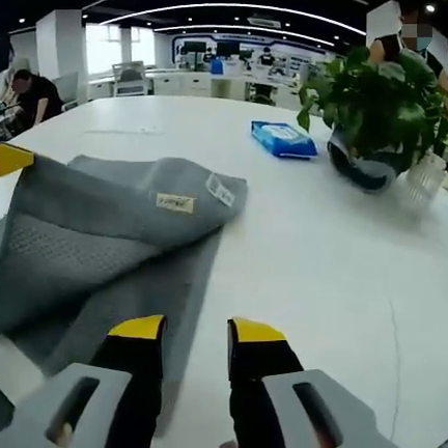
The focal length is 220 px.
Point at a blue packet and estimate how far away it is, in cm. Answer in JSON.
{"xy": [283, 141], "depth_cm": 41.8}
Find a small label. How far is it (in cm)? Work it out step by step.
Pixel: (217, 189)
Edge pixels: (208, 178), (233, 205)
Size in pixels = √((233 - 208)² + (205 - 178)²) = 37 px
Actual size ≈ 5.4 cm
Distance = focal length × actual size / size in pixels = 220 × 5.4 / 37 = 32.1 cm
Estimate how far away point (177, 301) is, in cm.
18.5
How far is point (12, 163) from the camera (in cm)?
13.3
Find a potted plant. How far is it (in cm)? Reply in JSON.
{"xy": [368, 113], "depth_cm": 24.2}
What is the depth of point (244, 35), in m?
4.562
